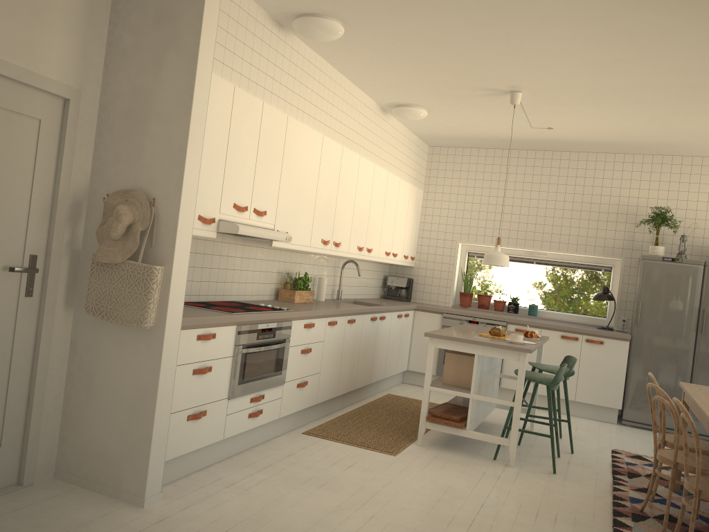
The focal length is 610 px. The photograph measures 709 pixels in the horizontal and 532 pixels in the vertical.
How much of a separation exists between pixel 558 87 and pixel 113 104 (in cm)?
337

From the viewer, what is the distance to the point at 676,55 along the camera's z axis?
13.0 feet

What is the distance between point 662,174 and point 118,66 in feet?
18.9

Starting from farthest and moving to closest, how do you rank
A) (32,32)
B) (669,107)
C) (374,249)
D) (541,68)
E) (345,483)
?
(374,249)
(669,107)
(541,68)
(345,483)
(32,32)

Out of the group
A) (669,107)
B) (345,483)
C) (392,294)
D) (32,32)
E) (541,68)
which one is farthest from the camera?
(392,294)

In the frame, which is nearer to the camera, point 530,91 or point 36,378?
point 36,378

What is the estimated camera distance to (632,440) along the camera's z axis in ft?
18.7

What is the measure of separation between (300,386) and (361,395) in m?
1.51

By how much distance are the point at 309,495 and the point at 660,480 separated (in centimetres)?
272

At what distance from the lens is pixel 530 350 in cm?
436

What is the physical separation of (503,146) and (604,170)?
1159mm

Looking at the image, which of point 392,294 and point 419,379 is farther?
point 392,294

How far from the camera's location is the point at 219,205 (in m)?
3.79

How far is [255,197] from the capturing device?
13.7ft

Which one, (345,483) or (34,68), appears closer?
(34,68)

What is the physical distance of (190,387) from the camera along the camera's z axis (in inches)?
132

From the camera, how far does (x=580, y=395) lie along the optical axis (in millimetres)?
6389

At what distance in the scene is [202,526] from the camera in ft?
9.50

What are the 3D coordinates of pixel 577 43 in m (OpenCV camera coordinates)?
(1.44, -1.41, 3.96)

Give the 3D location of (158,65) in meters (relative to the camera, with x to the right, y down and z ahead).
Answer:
(-1.00, -1.00, 3.13)

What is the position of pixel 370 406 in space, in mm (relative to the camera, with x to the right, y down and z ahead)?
(153, 1360, 5770)

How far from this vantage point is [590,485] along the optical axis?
422cm

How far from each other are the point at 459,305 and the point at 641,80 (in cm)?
367
